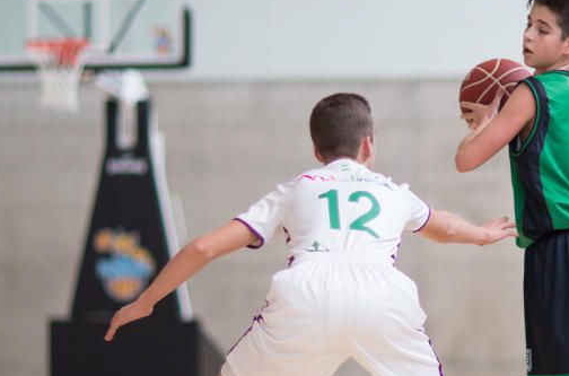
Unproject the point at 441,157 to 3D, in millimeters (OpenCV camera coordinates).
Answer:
(1738, -337, 32082)

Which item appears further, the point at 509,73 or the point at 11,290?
the point at 11,290

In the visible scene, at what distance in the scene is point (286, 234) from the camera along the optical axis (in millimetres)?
7548

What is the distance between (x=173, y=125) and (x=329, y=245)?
83.5ft

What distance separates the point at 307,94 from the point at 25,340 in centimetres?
416

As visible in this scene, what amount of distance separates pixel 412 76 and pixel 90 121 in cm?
371

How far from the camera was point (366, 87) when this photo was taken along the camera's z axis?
32.0 m

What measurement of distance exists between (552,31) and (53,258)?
24.7 meters

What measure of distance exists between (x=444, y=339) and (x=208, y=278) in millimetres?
2760

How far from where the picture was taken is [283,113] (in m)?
32.4

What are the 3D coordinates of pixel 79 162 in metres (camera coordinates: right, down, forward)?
(-2.30, -0.29, 32.66)

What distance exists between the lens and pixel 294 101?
32318 mm

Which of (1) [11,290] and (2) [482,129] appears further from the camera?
(1) [11,290]

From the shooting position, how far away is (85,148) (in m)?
32.7

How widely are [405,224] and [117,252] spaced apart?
18538 mm

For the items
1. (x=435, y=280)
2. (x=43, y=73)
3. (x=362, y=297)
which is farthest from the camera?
(x=435, y=280)

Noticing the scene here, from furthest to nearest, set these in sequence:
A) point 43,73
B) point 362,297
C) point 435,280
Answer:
point 435,280 → point 43,73 → point 362,297

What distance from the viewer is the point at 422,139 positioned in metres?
32.2

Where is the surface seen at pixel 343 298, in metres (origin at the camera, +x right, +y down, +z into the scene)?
(0.14, 0.27, 7.05)

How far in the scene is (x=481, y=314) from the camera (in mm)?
31611

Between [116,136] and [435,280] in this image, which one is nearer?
[116,136]

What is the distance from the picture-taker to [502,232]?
772cm

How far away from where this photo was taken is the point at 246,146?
107 ft
